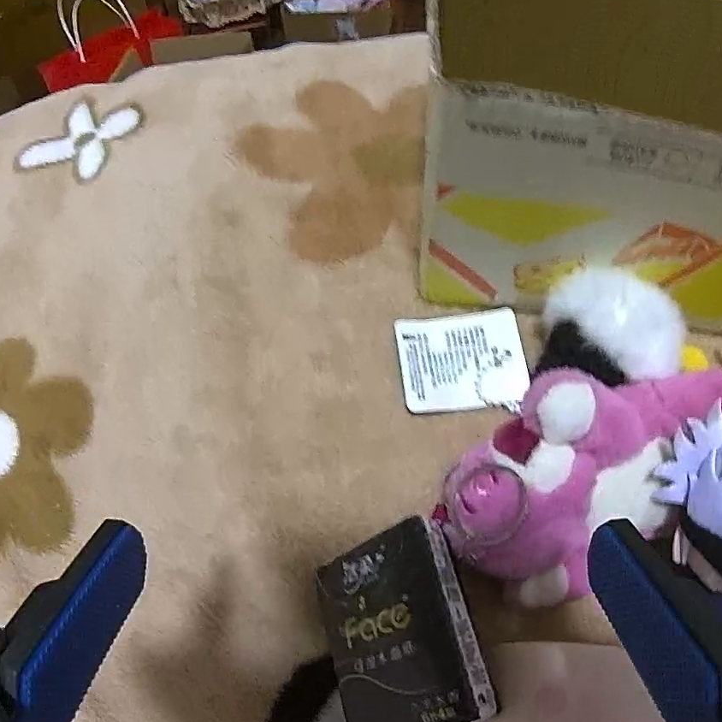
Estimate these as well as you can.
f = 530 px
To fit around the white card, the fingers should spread 0.051 m.
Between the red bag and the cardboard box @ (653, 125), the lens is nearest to the cardboard box.
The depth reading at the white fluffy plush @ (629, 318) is 0.168 m.
